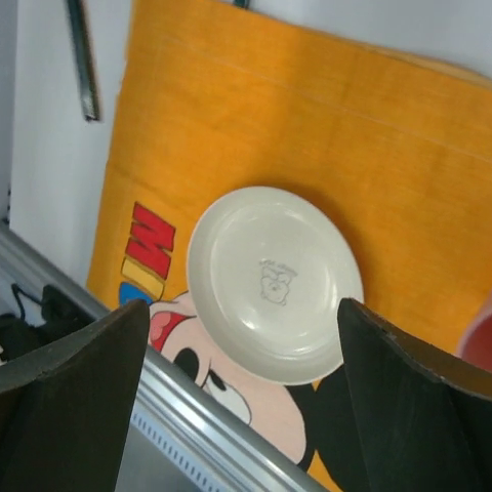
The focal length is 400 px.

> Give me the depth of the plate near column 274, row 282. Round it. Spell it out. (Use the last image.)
forty-one centimetres
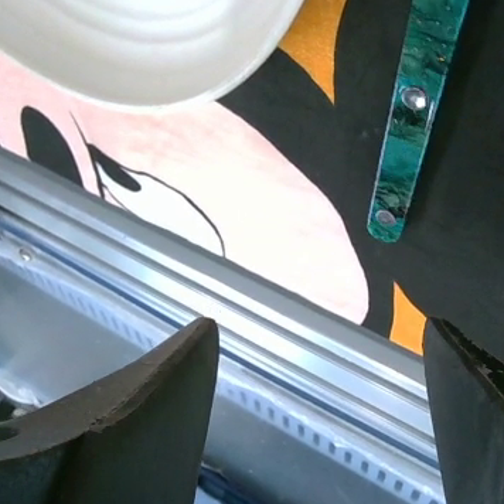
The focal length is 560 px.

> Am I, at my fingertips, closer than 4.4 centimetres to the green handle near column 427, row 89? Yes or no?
no
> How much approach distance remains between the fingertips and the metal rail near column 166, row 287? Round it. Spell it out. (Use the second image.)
ten centimetres
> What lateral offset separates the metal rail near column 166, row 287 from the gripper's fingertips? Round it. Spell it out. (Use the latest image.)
nine centimetres to the left
